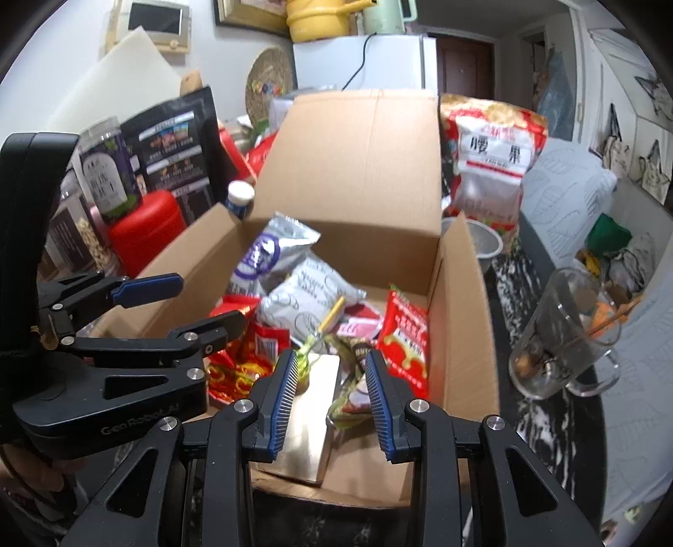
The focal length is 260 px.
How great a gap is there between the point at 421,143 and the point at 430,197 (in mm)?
81

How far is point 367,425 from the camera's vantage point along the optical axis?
197 millimetres

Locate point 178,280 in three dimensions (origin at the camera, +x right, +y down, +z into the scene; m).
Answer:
(-0.115, -0.005, 0.171)

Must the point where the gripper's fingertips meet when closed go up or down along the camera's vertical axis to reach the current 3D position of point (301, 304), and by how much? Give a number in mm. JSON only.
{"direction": "up", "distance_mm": 22}

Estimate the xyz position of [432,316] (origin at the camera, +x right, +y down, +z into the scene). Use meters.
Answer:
(0.103, 0.029, 0.249)

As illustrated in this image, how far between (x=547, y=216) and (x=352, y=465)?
612mm

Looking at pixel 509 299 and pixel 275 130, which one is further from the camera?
pixel 275 130

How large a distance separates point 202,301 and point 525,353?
0.33 meters

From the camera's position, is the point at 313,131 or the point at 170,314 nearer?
the point at 170,314

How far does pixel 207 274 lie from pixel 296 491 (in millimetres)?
227

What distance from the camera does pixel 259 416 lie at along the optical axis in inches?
2.85

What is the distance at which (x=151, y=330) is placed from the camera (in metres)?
0.19

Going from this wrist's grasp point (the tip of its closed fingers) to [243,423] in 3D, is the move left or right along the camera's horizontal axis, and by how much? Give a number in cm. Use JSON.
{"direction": "left", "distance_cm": 2.8}

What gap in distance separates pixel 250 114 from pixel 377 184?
0.40m

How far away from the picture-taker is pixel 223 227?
277 millimetres

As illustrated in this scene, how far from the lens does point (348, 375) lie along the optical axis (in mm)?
192

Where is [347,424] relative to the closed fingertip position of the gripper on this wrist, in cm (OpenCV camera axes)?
(1.1, 6.1, 3.7)

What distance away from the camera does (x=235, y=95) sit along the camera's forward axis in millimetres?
577

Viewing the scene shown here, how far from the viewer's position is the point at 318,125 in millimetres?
316

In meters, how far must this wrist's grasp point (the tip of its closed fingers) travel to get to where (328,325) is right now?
0.10

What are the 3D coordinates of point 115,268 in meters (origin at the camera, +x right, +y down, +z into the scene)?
(-0.252, -0.022, 0.224)

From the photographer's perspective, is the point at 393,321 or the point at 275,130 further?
the point at 275,130

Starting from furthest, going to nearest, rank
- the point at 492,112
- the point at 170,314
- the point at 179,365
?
1. the point at 492,112
2. the point at 170,314
3. the point at 179,365

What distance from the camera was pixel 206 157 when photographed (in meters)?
0.29

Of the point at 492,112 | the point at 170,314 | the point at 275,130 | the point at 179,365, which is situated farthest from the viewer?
the point at 275,130

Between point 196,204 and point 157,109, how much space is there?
0.16 meters

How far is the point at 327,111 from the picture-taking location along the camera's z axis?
32.1 centimetres
